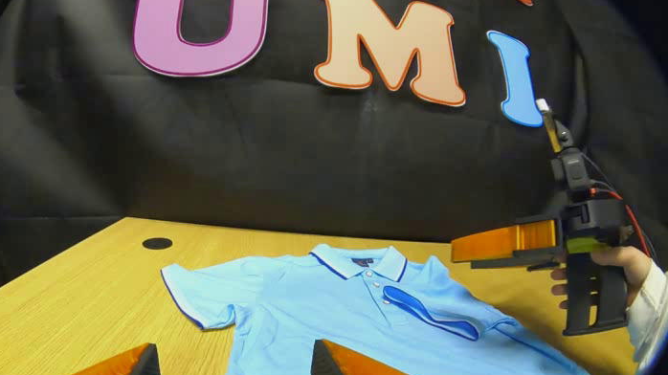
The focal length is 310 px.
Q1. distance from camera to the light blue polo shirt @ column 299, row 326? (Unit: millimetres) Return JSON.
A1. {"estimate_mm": 294}

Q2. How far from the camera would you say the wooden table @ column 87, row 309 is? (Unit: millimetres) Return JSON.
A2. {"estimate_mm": 224}

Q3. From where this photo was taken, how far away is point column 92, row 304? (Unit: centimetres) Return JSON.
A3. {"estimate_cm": 23.5}

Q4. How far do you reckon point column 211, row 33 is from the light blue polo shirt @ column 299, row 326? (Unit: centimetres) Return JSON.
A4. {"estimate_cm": 56.9}

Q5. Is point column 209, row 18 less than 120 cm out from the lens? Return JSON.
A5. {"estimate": true}

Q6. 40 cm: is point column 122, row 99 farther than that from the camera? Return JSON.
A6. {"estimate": true}

